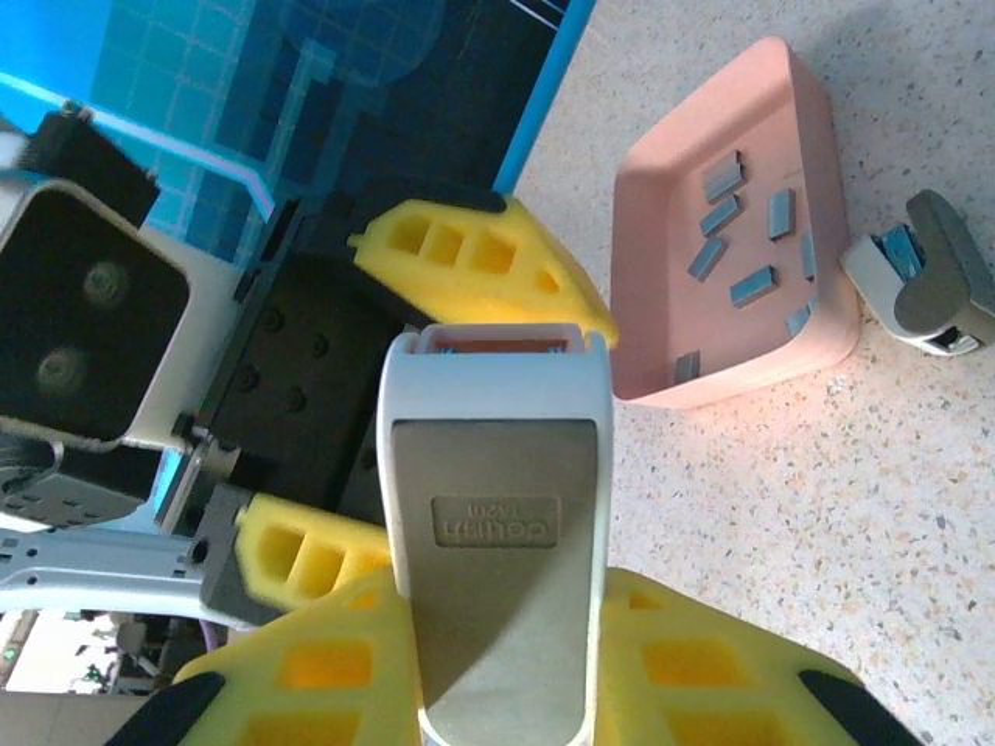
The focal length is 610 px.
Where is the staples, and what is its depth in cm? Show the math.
Pixel: (753, 285)
Edge pixels: (731, 300), (776, 274)
Apparent span = √((776 − 731)² + (300 − 274)²) = 52 px
True span ≈ 2.7 cm
Distance from the camera = focal length × true span / apparent span = 610 × 2.7 / 52 = 31.7 cm
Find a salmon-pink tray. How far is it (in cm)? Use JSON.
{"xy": [669, 171], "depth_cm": 40.6}
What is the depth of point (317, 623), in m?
0.07
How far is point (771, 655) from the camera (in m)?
0.07
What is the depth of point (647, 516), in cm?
35.4
